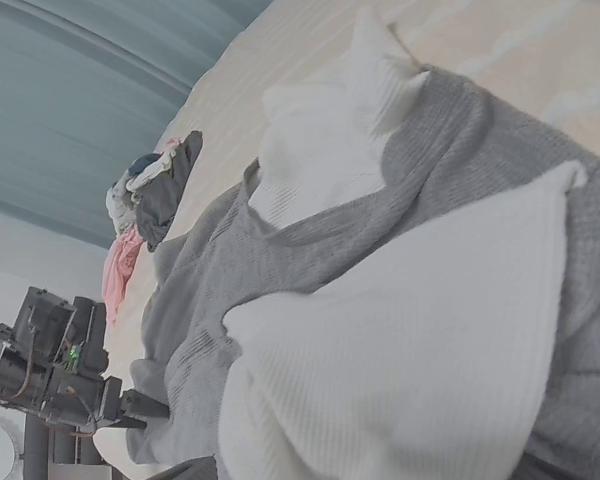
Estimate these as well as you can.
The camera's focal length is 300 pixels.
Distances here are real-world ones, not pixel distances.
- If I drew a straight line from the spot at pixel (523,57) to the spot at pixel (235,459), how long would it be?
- Just about 28.7 centimeters.
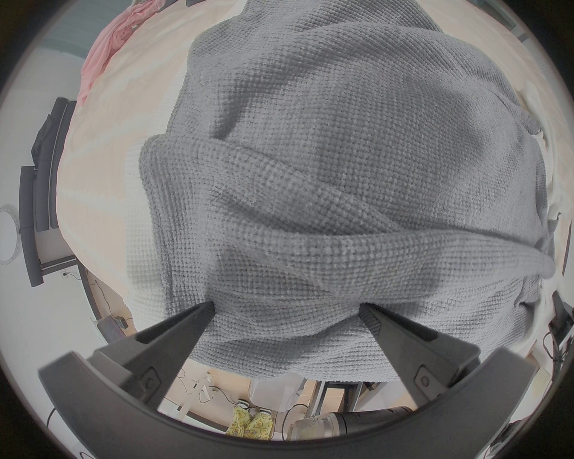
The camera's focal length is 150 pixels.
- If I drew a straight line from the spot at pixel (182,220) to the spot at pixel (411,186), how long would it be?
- Just about 13.0 centimeters.
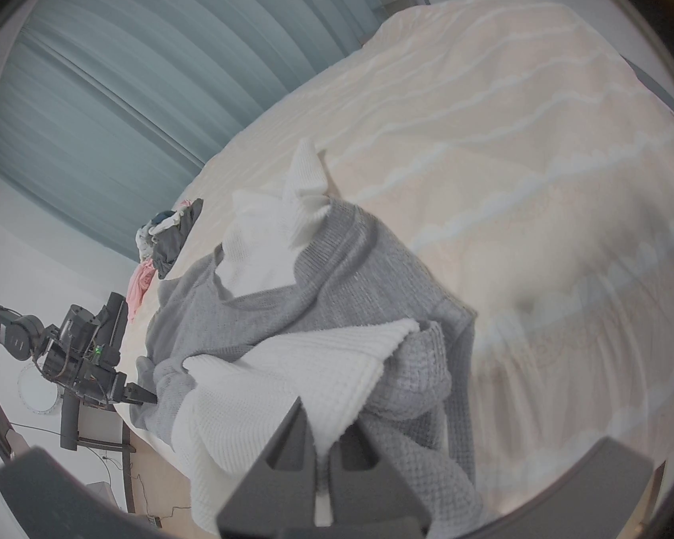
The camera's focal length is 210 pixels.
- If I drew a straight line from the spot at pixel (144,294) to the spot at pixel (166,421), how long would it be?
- Just about 71.5 centimeters.
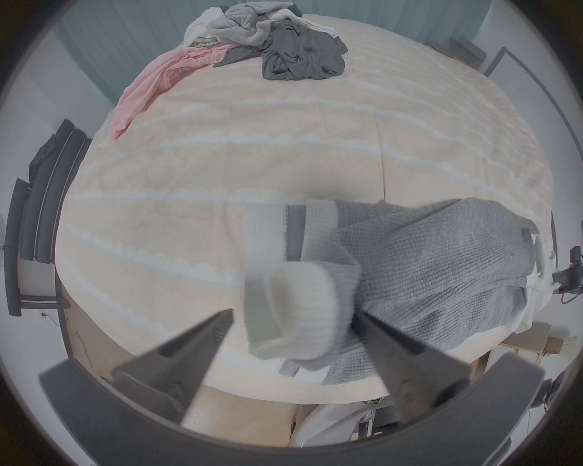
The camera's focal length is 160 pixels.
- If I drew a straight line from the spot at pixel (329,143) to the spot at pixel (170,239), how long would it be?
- Just about 20.5 centimeters.
